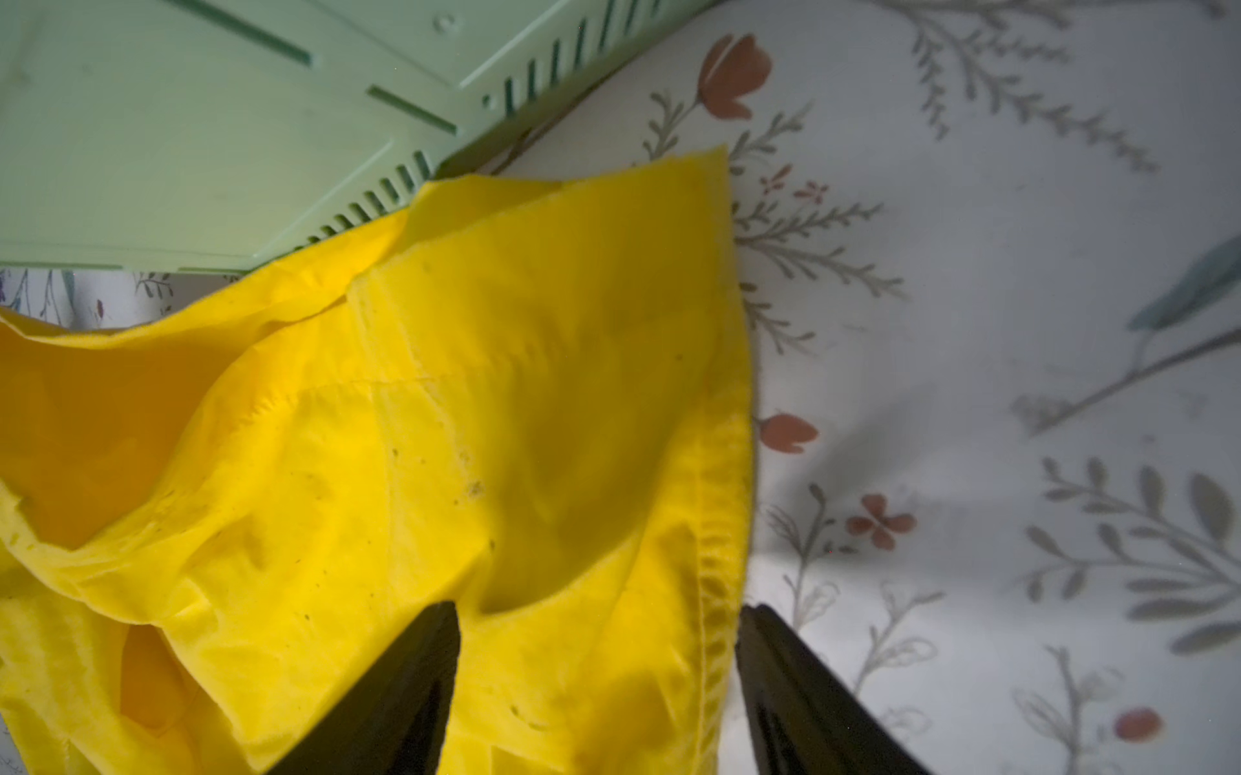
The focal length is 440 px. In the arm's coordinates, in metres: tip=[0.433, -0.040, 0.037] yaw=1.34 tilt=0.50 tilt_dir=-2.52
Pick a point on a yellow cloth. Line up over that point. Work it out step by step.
Yellow cloth: at (450, 413)
Where the gripper would land: (622, 597)
Error right in the picture ≈ -0.031 m
Error up in the picture ≈ 0.044 m
Picture right, in the arm's axes = (cos(yaw), sin(yaw)) = (cos(1.34), sin(1.34)) = (0.229, 0.973)
Picture up, in the arm's axes = (-sin(yaw), cos(yaw)) = (-0.973, 0.229)
Move = error right · picture right + error up · picture up = -0.031 · (0.229, 0.973) + 0.044 · (-0.973, 0.229) = (-0.050, -0.020) m
New position = tip + move = (0.433, -0.040) + (-0.050, -0.020) = (0.383, -0.060) m
Length of the move = √((-0.050)² + (-0.020)²) = 0.054 m
Lined up before moving (within 0.02 m)? 0.054 ≥ 0.02, so no
